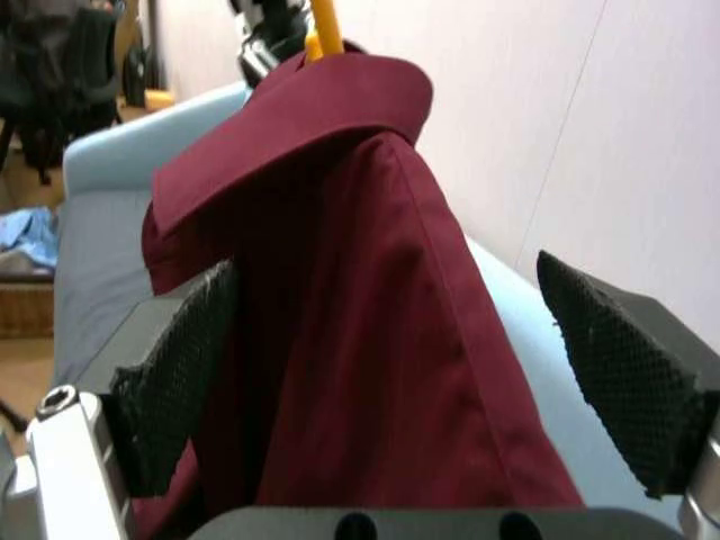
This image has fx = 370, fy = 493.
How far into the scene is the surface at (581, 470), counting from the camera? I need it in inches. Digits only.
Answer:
20.0
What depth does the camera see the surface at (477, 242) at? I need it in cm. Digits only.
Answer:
68.8
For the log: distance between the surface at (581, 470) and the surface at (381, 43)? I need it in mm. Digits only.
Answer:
736
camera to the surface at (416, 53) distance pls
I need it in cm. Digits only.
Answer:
74.9
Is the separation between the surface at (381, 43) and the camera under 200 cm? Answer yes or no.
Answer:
Yes.
